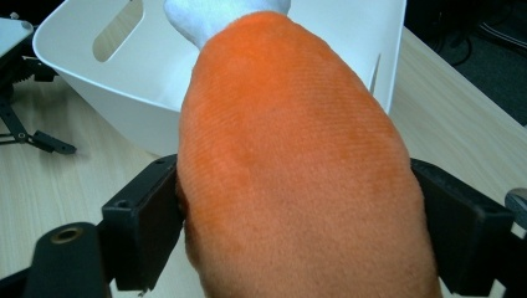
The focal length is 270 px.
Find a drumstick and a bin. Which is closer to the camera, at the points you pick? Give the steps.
Drumstick: pixel (292, 162), depth ≈ 6.3 cm
Bin: pixel (80, 56), depth ≈ 23.2 cm
Comparison: 6.3 < 23.2
Closer to the camera: drumstick
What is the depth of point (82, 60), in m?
0.234
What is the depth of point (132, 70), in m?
0.294
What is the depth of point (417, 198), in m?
0.072
